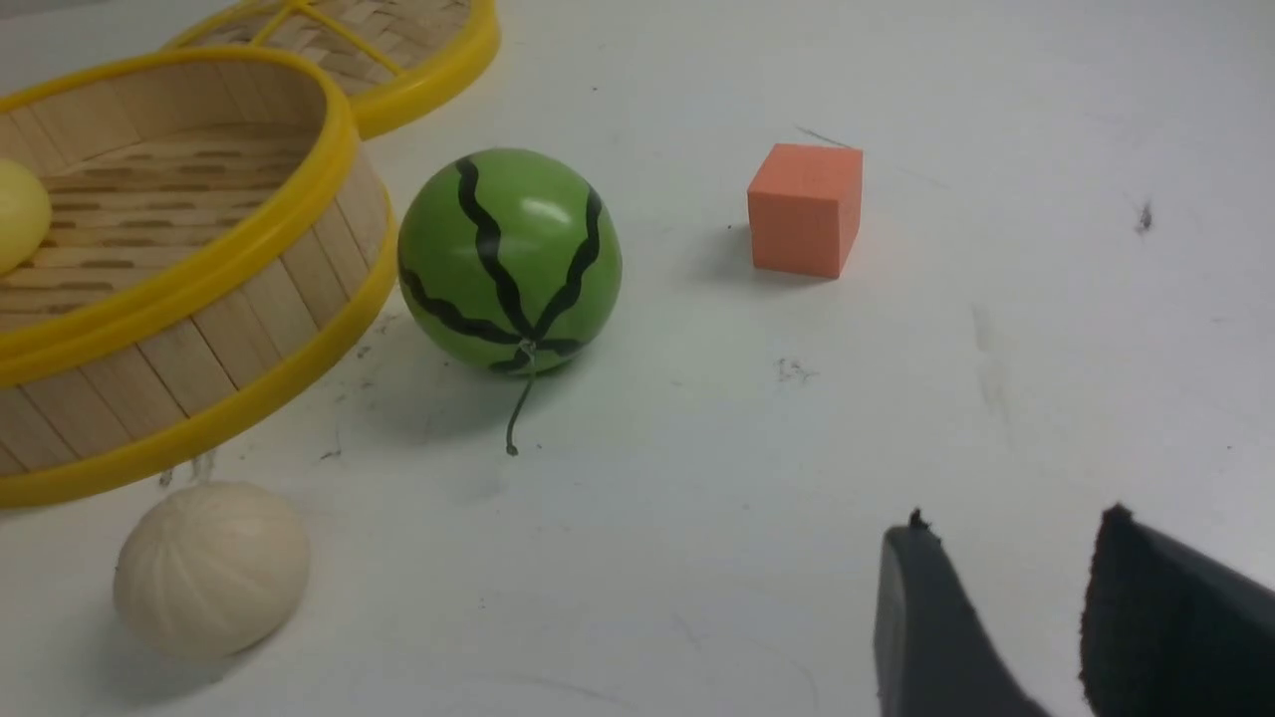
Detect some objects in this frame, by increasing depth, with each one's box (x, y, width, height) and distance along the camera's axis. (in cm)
- beige round ball: [114, 482, 196, 178], 24.7 cm
- green toy watermelon: [398, 148, 224, 307], 28.4 cm
- orange cube block: [747, 143, 116, 136], 32.6 cm
- yellow round object: [0, 158, 52, 117], 37.6 cm
- bamboo steamer basket: [0, 47, 395, 461], 38.0 cm
- bamboo steamer basket: [169, 0, 331, 138], 50.3 cm

